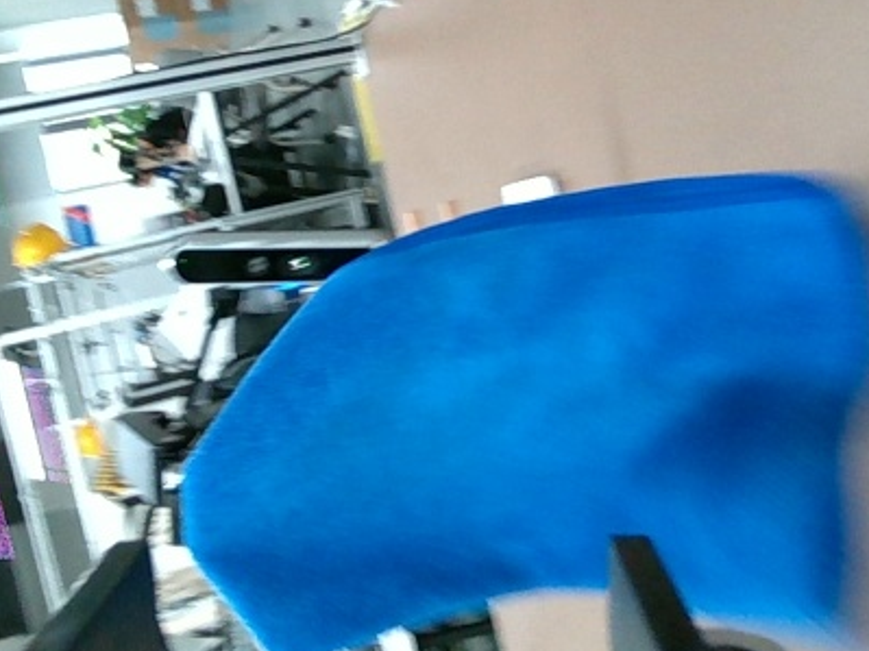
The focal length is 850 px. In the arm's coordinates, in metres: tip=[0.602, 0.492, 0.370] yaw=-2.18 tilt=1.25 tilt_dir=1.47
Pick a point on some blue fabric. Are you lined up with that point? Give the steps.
Blue fabric: at (541, 379)
Where the gripper would land if lowered vertically: right of the picture
Error right in the picture ≈ -0.051 m
Error up in the picture ≈ -0.018 m
Picture right, in the arm's axes = (cos(yaw), sin(yaw)) = (cos(-2.18), sin(-2.18)) = (-0.572, -0.820)
Picture up, in the arm's axes = (-sin(yaw), cos(yaw)) = (0.820, -0.572)
Move = error right × picture right + error up × picture up = -0.051 × (-0.572, -0.820) + (-0.018) × (0.820, -0.572) = (0.014, 0.052) m
Goal = tip + move = (0.602, 0.492) + (0.014, 0.052) = (0.616, 0.544) m
Distance to move = √(0.014² + 0.052²) = 0.054 m
Lined up (within 0.02 m)? 0.054 ≥ 0.02, so no
